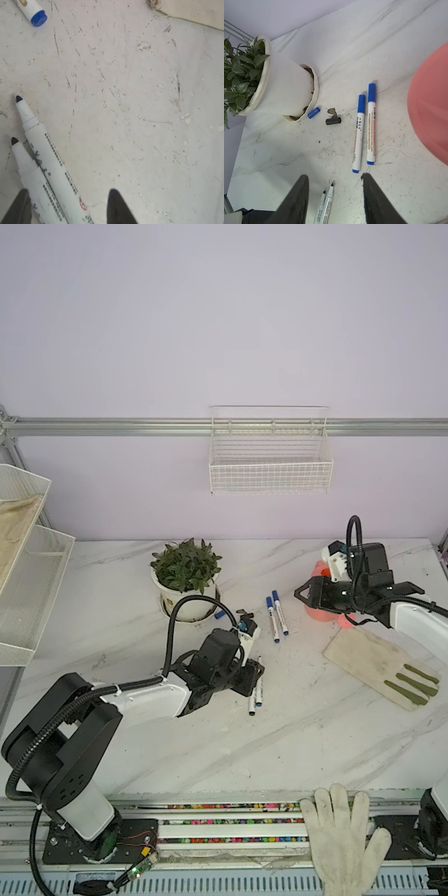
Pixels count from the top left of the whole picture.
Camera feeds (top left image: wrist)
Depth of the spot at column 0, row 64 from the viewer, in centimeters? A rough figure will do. 15 cm
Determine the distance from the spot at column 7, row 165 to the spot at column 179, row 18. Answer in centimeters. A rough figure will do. 20 cm
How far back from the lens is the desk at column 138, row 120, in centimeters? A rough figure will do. 19 cm
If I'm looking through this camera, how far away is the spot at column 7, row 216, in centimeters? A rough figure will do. 8 cm
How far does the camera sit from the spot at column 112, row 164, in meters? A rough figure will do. 0.17 m
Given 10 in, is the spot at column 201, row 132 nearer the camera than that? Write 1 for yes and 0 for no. 1
